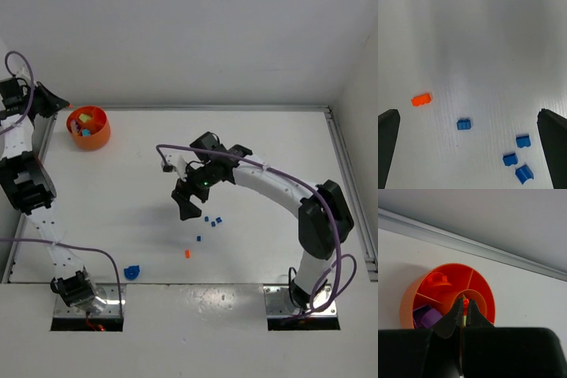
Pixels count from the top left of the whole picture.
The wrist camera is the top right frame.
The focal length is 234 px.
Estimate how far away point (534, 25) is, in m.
0.254
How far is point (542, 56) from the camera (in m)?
0.256
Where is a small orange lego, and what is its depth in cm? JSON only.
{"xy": [420, 99], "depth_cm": 29.6}
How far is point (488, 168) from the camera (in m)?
0.291
